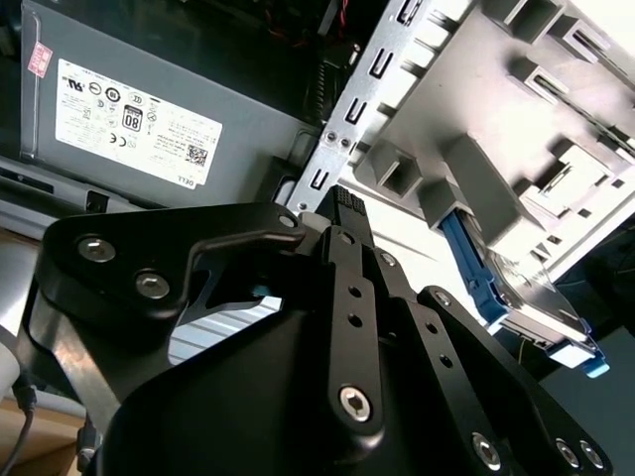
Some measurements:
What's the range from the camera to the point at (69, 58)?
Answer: 0.176m.
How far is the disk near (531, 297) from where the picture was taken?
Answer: 0.288m.
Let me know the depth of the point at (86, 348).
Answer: 0.066m.
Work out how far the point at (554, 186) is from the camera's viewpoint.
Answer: 0.366m.
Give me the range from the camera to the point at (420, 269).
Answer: 0.455m.
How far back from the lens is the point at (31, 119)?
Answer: 0.194m.
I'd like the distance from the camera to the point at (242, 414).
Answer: 0.061m.
